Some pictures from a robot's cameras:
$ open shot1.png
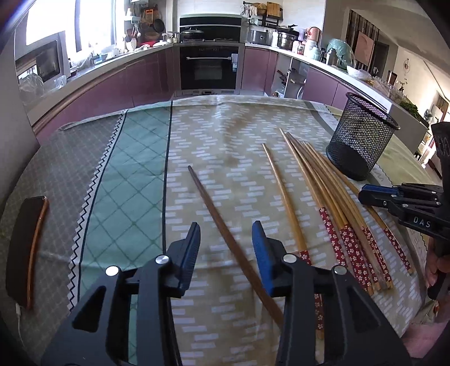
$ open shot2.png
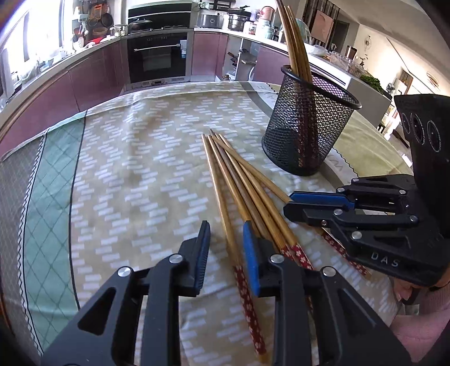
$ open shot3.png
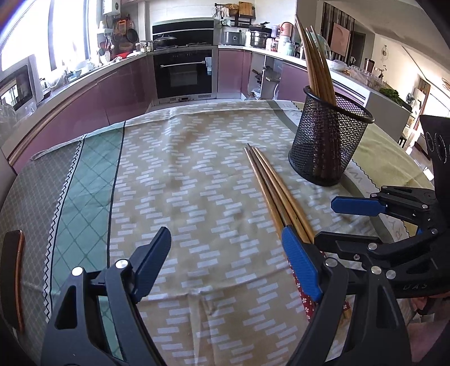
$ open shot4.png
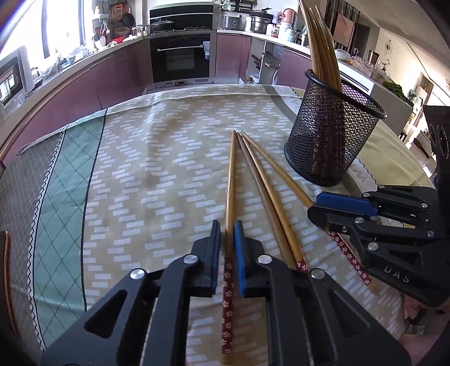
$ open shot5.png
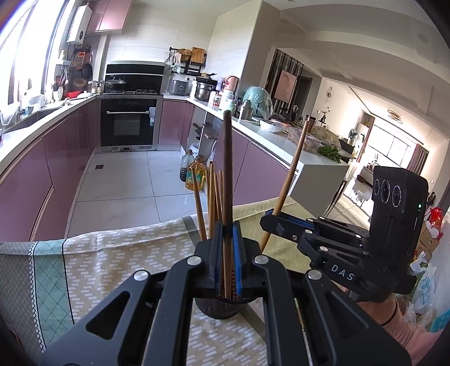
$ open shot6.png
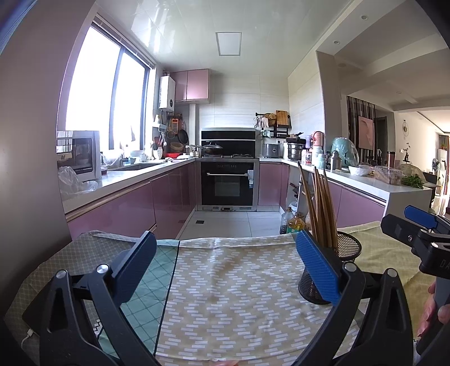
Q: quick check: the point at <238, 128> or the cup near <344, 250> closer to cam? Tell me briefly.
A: The cup near <344, 250> sits closer.
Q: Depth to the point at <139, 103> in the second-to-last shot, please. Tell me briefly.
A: Depth: 1820mm.
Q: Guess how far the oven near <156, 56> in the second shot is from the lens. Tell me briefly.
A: Close to 1611mm.
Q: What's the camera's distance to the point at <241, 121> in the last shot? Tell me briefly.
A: Roughly 2838mm from the viewpoint.
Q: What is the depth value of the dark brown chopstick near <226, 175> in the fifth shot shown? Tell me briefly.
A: The camera is 117mm from the dark brown chopstick near <226, 175> in the fifth shot shown.
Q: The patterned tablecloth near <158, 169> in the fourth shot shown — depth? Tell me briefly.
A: Looks like 162mm.
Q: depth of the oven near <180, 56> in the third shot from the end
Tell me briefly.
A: The oven near <180, 56> in the third shot from the end sits about 1710mm away.
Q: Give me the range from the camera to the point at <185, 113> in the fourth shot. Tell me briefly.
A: Somewhere near 221mm.
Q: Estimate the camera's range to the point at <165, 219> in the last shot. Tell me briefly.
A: 1348mm, roughly.
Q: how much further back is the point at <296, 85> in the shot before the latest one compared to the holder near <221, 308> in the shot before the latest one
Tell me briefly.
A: Just about 3270mm.
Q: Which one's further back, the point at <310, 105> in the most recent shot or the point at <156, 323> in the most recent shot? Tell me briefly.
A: The point at <310, 105> in the most recent shot is deeper.
